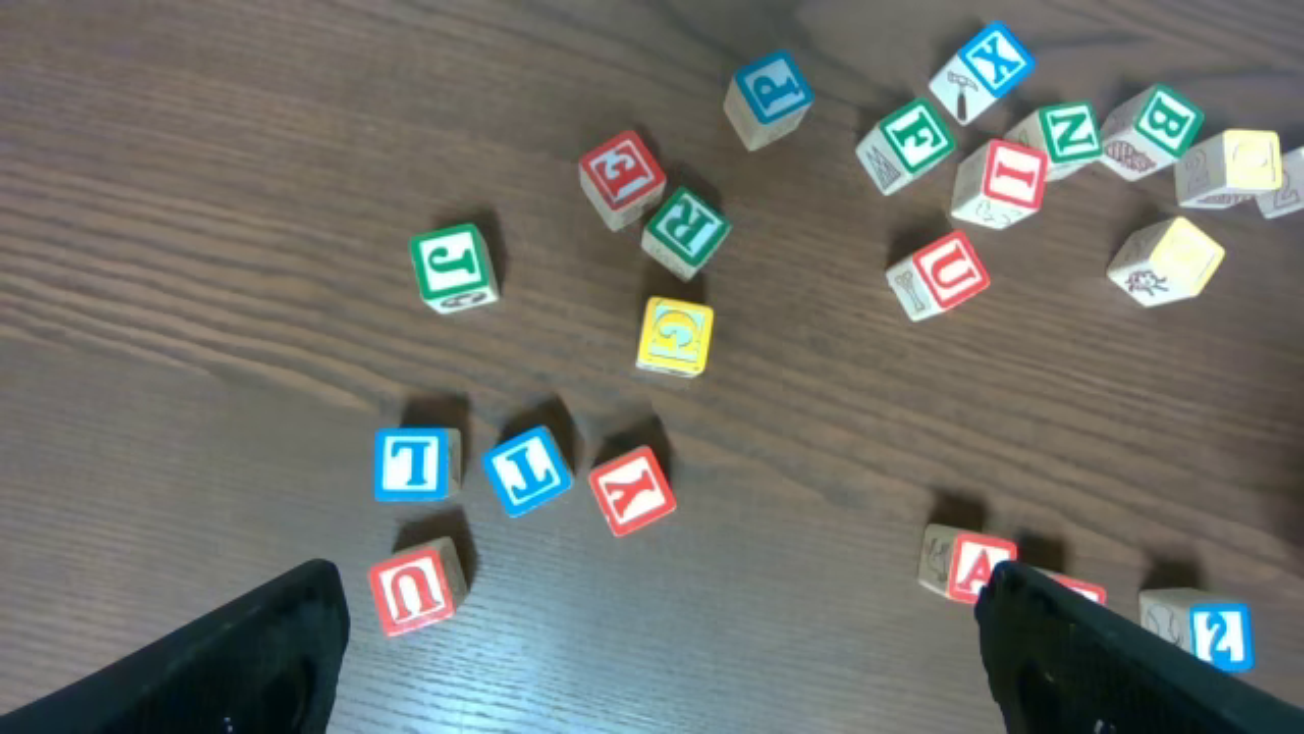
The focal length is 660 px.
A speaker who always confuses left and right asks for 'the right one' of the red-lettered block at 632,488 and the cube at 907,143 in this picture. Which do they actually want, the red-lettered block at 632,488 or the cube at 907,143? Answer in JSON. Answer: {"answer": "the red-lettered block"}
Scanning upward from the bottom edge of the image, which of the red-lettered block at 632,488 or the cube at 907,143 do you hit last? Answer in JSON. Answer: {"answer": "the cube"}
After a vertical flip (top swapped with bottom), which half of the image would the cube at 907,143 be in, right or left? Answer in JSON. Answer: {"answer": "right"}
